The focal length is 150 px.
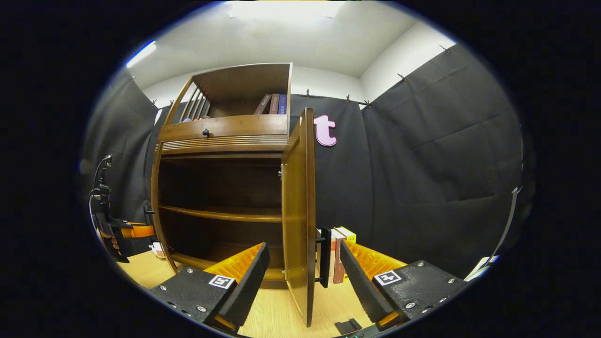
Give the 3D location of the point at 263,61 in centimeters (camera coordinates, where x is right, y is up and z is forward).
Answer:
(-69.3, 229.9, 196.5)

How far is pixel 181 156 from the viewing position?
1.492 feet

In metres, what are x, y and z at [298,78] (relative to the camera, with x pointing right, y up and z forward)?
(-0.046, 1.809, 2.104)

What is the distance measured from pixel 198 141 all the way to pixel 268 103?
519 millimetres

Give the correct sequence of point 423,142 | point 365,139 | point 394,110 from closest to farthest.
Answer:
point 423,142 → point 394,110 → point 365,139

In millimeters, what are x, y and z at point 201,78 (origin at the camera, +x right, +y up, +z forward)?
(-645, 686, 621)

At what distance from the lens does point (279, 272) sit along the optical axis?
0.490 metres

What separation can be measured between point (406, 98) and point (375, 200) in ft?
3.191

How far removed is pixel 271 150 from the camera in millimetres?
496

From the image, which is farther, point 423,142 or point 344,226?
point 344,226

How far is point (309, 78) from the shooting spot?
213.8cm

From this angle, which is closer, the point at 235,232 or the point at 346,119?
the point at 235,232

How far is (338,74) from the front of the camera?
89.31 inches

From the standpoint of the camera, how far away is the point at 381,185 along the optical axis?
1098 millimetres

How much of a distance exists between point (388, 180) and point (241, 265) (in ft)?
3.867

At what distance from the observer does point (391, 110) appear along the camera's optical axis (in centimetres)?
99.2

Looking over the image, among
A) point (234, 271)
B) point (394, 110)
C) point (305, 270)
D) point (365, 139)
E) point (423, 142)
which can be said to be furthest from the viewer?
point (365, 139)

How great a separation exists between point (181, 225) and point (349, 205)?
1169mm

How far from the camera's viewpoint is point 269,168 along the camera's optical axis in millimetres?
870

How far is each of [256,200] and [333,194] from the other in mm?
589

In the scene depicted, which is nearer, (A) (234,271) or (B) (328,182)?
(A) (234,271)

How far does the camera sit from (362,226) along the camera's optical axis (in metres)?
1.085

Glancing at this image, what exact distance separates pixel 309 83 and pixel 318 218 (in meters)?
2.302
